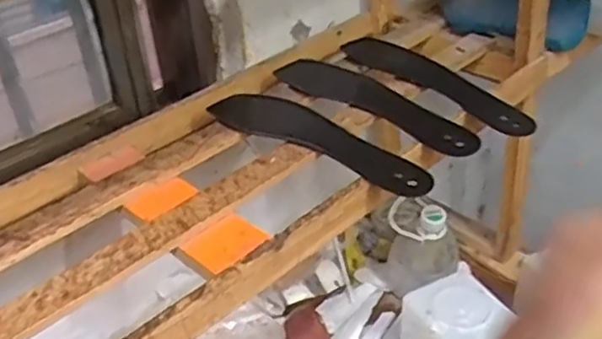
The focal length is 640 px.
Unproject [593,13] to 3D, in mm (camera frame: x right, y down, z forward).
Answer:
(353, -189, 777)

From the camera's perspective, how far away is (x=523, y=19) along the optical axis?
2.532 ft

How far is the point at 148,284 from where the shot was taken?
2.792 ft

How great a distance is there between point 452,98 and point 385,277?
1.077ft

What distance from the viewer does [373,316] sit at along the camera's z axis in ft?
2.936

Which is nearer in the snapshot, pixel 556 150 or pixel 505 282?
pixel 505 282

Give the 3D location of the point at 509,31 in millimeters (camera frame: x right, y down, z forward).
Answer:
(262, -173, 811)

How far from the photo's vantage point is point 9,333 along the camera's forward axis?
477 millimetres

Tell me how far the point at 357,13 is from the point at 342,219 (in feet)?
1.495

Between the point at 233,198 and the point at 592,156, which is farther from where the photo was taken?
the point at 592,156

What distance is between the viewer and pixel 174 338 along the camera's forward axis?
49.0 centimetres

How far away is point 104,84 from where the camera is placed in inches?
34.42

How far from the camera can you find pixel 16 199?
633 millimetres

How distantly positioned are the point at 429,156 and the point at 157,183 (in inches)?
10.76

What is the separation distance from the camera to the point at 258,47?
2.732 feet

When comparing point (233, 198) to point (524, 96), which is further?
point (524, 96)

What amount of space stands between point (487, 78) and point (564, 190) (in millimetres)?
814

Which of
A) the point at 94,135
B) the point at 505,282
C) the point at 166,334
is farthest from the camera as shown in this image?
the point at 505,282

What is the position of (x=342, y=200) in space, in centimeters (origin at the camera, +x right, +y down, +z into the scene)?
(3.8, 2.8, 58.5)

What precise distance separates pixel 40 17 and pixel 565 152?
3.595 ft

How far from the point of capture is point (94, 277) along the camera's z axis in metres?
0.520

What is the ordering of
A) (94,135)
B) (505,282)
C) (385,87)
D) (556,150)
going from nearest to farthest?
(385,87)
(94,135)
(505,282)
(556,150)

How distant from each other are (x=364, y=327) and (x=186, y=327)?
0.422 meters
